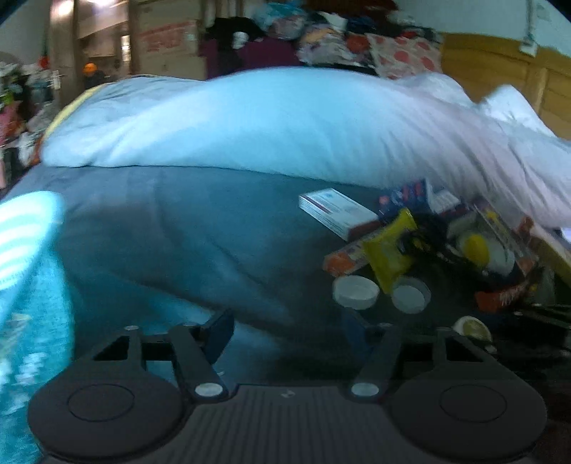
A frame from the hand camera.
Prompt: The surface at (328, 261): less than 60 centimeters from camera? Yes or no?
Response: yes

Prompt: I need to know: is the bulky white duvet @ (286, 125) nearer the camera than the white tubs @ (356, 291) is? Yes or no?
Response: no

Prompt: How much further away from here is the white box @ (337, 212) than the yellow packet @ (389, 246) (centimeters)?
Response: 8 centimeters

